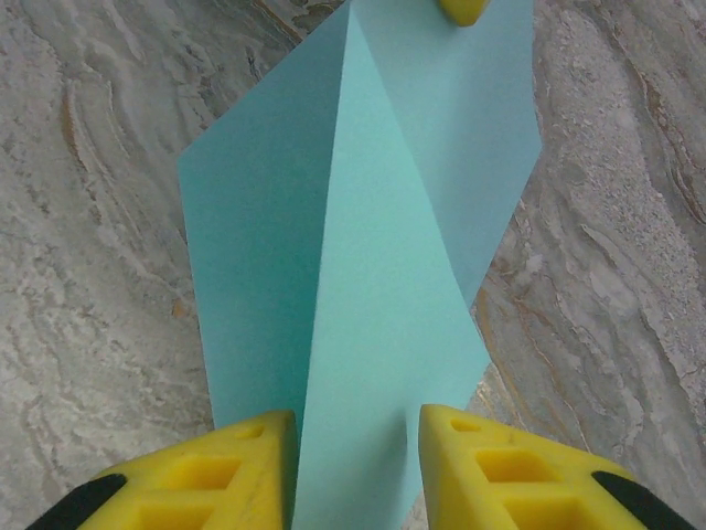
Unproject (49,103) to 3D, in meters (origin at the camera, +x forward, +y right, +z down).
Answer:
(0.113, -0.081, -0.043)

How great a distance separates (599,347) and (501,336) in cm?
4.3

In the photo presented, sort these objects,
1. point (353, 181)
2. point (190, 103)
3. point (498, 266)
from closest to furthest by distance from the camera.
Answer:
point (353, 181) → point (190, 103) → point (498, 266)

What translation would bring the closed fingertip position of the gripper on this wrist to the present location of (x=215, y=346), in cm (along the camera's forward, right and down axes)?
(1.0, -3.4, -1.6)

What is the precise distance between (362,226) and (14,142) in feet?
0.299

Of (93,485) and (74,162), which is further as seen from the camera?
(74,162)

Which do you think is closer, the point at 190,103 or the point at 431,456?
the point at 431,456

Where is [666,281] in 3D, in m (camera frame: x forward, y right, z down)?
(0.178, 0.130, 0.006)

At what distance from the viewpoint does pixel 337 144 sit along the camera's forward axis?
0.298 feet

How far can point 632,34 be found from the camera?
0.232 meters

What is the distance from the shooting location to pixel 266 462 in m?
0.069

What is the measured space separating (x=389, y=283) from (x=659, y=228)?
0.514 feet

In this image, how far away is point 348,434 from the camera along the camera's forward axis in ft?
0.298

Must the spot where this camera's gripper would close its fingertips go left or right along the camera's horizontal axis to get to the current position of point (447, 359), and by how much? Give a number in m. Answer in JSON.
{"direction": "right", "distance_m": 0.023}

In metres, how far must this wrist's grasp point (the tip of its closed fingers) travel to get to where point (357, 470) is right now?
0.010

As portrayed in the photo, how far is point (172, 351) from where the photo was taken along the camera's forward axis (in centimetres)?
10.5

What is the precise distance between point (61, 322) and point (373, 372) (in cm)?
7.3

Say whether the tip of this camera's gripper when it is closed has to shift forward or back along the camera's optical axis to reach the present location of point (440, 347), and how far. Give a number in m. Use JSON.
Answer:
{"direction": "forward", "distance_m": 0.017}

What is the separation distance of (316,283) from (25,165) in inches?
3.22

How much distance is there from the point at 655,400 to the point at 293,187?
15.2cm

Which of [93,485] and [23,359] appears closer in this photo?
[93,485]

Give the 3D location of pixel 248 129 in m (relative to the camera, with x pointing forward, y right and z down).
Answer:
(0.106, -0.026, -0.033)

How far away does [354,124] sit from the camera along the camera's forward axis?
0.305 ft

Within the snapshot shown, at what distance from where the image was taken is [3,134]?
0.350 feet

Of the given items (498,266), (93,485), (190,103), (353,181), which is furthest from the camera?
(498,266)

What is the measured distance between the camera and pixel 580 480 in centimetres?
6.1

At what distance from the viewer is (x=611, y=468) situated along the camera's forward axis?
0.217ft
